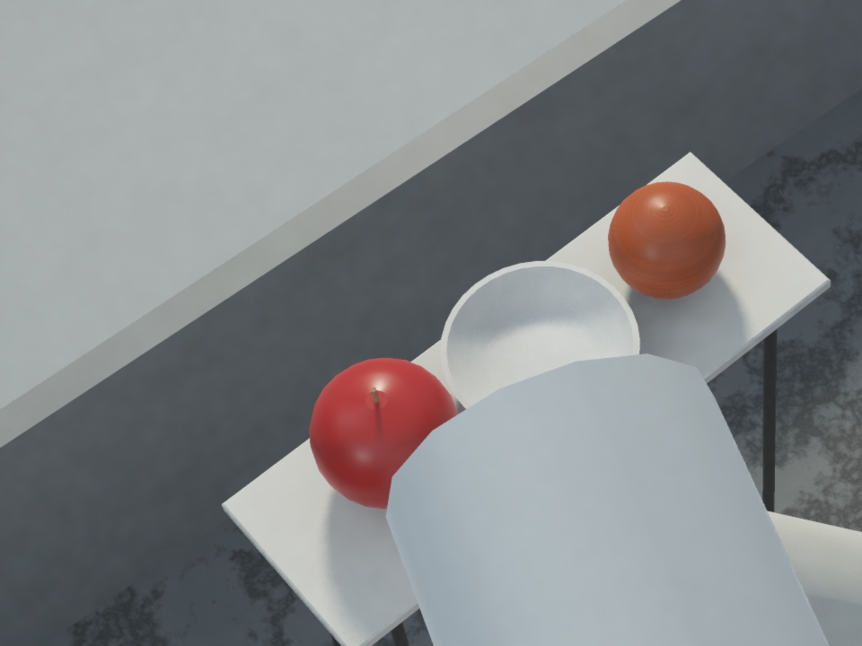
Input: How far away does the ball at pixel <666, 240> sit from the point where this was shot in feet? Answer in a sentence.
Output: Along the camera's viewing axis, the ball at pixel <666, 240> is 4.0 ft out.
Input: Camera distance of the bowl at pixel <532, 327> in feet? Answer in a sentence.
Output: The z-distance from the camera to the bowl at pixel <532, 327> is 4.1 ft.
Input: What's the distance from my viewpoint to point <317, 386> in feet? Answer in a sentence.
Output: Measured from the camera, point <317, 386> is 5.0 ft away.
Input: Please compute the straight-line distance between the ball at pixel <666, 240> and the bowl at pixel <532, 327>. (Unit: feet) Answer in a sentence.
Output: Measured in 3D, the distance from the ball at pixel <666, 240> to the bowl at pixel <532, 327> is 0.3 ft.
Input: does point <769, 454> exceed 6 ft in distance from the camera
Output: nope
Input: Range to point <411, 607> in feet? Answer in a sentence.
Output: The distance from the camera to point <411, 607> is 3.9 ft.
